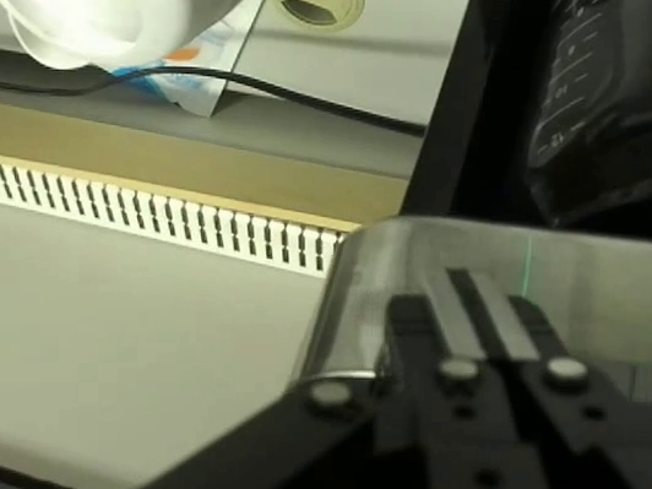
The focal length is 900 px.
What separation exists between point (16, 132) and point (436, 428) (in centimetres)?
64.2

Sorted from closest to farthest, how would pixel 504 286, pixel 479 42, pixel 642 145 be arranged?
pixel 504 286 → pixel 642 145 → pixel 479 42

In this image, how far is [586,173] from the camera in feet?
0.867

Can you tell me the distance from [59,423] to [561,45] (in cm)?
43.8

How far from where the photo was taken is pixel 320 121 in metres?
0.710

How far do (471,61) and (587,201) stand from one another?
0.305ft

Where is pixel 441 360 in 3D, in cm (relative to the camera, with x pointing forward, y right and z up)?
(13.5, 1.7, -1.7)

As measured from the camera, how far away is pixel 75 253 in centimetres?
68.4

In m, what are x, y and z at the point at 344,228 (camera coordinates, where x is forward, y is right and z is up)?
(0.608, 0.012, 0.011)

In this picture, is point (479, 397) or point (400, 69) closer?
point (479, 397)

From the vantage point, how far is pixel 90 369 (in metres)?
0.622

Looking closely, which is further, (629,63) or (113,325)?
(113,325)

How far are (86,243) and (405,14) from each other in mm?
294

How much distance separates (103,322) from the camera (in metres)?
0.644

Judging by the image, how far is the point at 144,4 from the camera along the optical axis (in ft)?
1.212

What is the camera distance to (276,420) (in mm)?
116

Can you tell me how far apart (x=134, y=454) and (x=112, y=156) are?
0.224 meters

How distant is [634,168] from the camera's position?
0.828 ft

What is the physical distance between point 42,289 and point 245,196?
0.569 feet

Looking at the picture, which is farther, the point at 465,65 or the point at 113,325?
the point at 113,325

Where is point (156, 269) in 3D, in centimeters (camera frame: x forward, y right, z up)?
(66.7, -12.7, -1.8)

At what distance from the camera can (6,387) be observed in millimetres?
620

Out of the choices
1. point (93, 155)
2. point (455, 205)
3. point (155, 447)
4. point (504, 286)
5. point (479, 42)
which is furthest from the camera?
point (93, 155)
